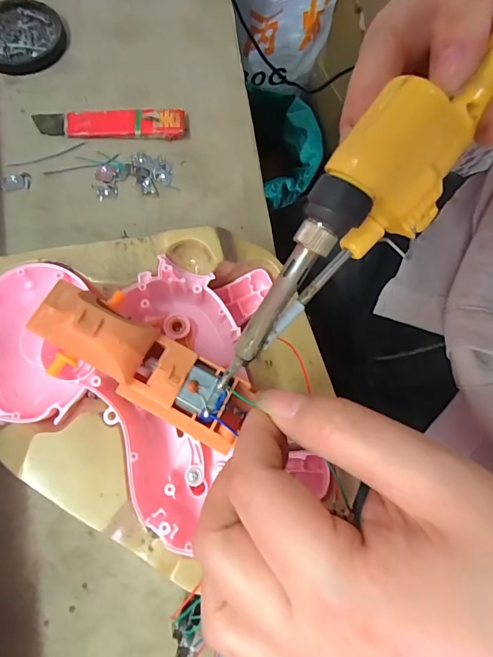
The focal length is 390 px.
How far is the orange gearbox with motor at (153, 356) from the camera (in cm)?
14.3
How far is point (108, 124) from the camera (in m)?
0.271
